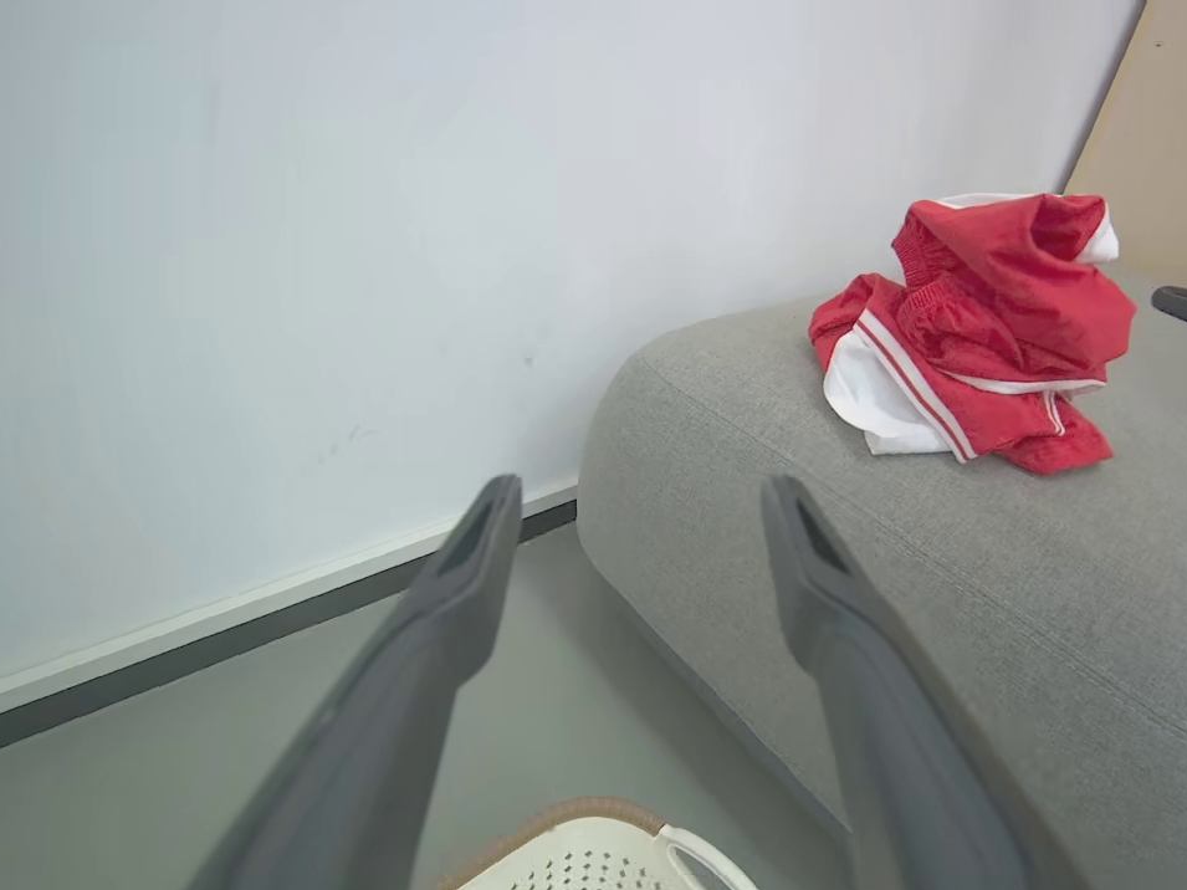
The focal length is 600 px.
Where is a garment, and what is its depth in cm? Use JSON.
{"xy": [965, 352], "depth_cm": 39.0}
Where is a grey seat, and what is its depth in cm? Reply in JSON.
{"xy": [1119, 592], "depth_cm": 33.5}
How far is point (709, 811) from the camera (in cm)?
53.1
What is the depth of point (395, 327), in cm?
52.1
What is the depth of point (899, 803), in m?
0.060
